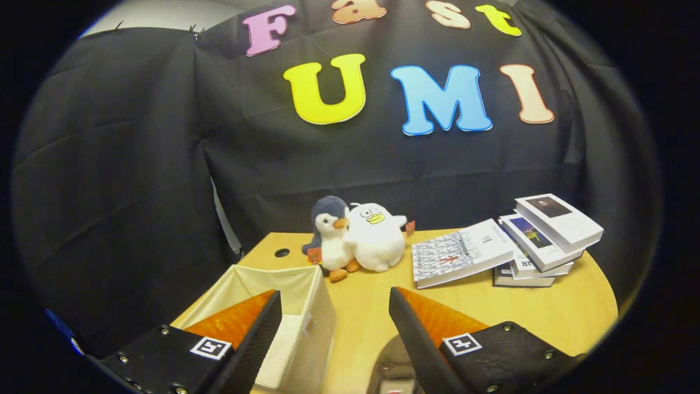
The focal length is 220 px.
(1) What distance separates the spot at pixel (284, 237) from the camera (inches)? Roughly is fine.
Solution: 32 inches
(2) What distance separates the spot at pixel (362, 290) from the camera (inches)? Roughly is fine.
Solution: 19 inches
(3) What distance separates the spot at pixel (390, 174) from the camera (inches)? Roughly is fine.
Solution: 33 inches
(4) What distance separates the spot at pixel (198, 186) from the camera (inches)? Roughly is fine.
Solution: 34 inches
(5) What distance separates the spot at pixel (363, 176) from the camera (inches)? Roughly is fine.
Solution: 33 inches
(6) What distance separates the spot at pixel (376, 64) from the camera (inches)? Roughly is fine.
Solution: 28 inches
